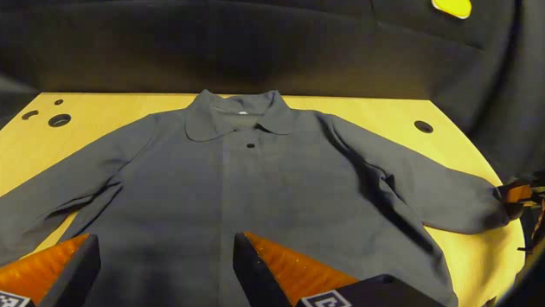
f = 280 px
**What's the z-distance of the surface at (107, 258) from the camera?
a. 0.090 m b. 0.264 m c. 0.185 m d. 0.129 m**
b.

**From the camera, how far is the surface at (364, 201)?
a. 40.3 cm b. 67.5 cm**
a.

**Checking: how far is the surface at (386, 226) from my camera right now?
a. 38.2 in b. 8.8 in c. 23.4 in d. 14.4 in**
d.

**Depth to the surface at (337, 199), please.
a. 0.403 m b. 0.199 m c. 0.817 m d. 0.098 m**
a.

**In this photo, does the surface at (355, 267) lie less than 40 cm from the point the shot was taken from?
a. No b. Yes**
b.

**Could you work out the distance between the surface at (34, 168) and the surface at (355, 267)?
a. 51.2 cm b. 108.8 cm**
a.

